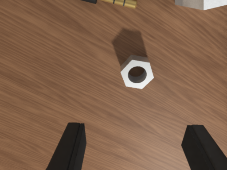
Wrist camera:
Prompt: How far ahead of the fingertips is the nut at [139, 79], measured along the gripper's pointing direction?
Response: 2.9 inches.

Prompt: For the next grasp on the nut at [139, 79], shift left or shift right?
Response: Right.

